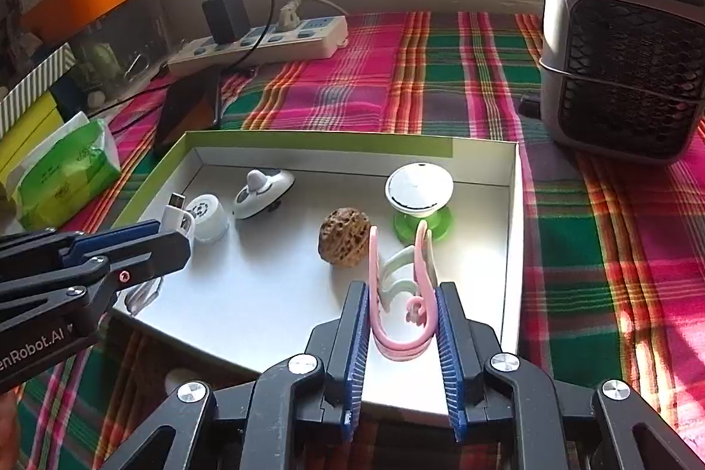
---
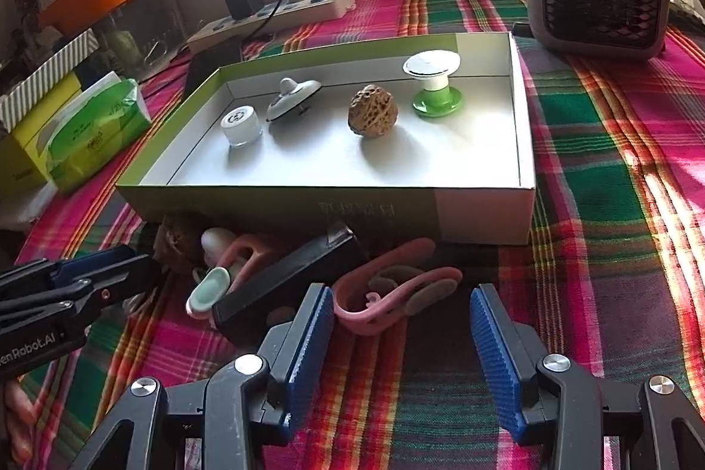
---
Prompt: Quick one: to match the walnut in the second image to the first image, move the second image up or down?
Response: down

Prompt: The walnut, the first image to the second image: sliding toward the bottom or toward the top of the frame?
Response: toward the top

